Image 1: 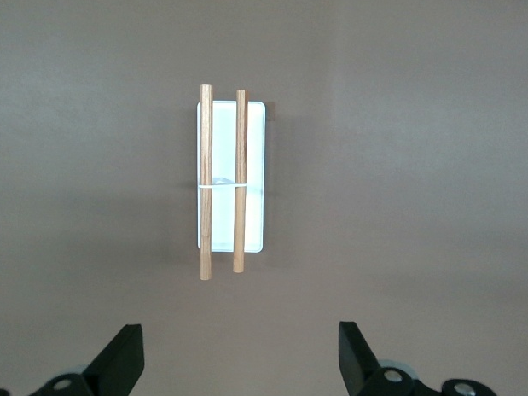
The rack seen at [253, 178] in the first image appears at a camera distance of 0.529 m.
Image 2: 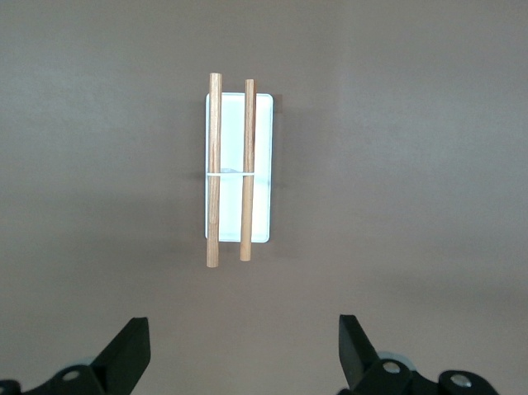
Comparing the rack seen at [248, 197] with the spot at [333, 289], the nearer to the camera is the rack seen at [248, 197].
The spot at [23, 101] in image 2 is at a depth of 0.518 m.
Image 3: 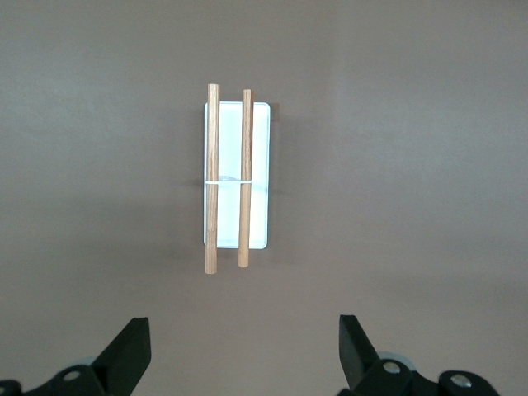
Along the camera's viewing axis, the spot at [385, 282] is 0.552 m out.
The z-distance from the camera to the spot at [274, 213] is 0.539 m.
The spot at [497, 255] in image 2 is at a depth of 0.535 m.
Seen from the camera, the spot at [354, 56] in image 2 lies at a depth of 0.502 m.
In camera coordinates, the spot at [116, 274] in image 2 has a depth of 0.549 m.
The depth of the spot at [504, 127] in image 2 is 0.511 m.
